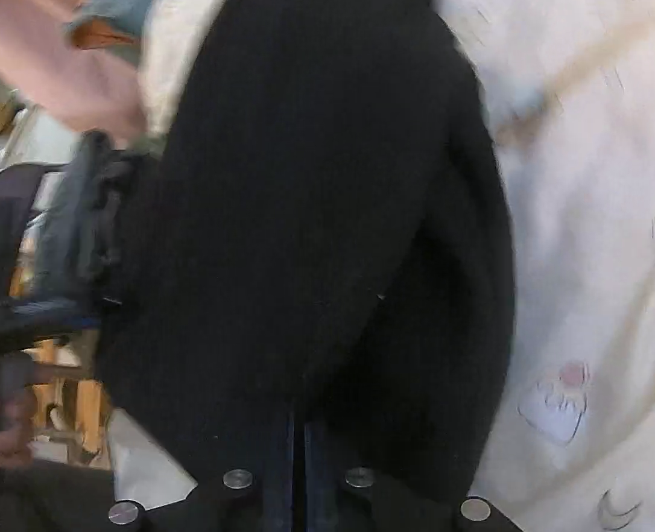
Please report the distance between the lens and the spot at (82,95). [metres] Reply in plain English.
It's roughly 0.620 metres from the lens.
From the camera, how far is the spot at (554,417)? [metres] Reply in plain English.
Around 0.114 metres.
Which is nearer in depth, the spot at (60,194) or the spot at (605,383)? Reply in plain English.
The spot at (605,383) is the nearer one.
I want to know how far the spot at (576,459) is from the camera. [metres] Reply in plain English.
0.102 metres.
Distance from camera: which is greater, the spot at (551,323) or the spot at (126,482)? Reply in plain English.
The spot at (126,482), it's more distant.
